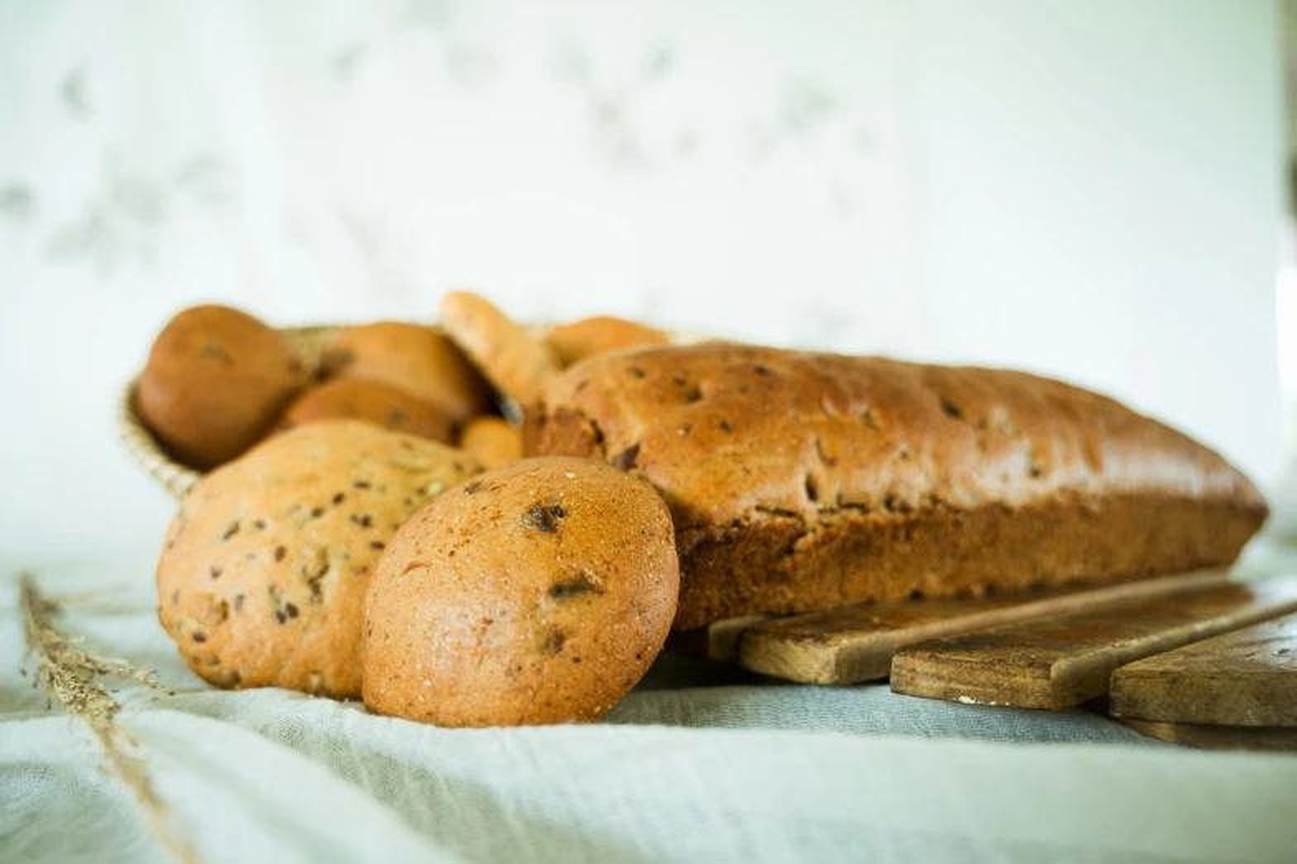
[request] Checking: how far is the round bread roll located at (293, 553) from my camera right now?
A: 72 centimetres
B: 36 centimetres
[reply] B
[request] Estimate, in the real 3D scene, the distance from the loaf of bread located at (892, 479) to the round bread roll located at (293, 553).
A: 2 centimetres
B: 8 centimetres
C: 4 centimetres
D: 18 centimetres
[reply] D
[request] Between the dried wheat stalk located at (95, 705) and the loaf of bread located at (892, 479), which is at greater depth?
A: the dried wheat stalk
B: the loaf of bread
[reply] B
